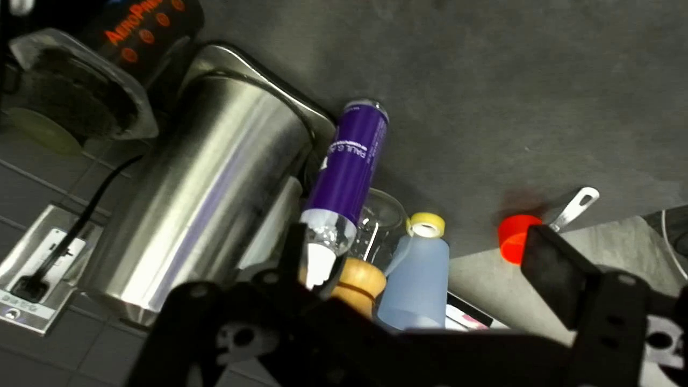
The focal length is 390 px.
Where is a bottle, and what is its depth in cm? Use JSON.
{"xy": [330, 215], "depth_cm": 30.7}
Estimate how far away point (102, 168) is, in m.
0.443
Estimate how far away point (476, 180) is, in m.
0.431
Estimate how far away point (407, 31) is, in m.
0.313
